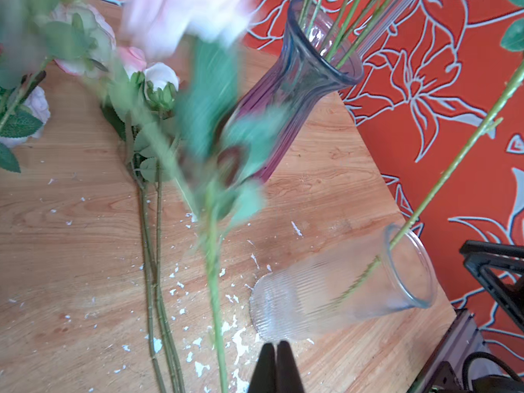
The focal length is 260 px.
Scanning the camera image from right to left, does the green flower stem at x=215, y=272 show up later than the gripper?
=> Yes.
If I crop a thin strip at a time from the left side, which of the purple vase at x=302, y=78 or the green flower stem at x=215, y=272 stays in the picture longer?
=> The purple vase.
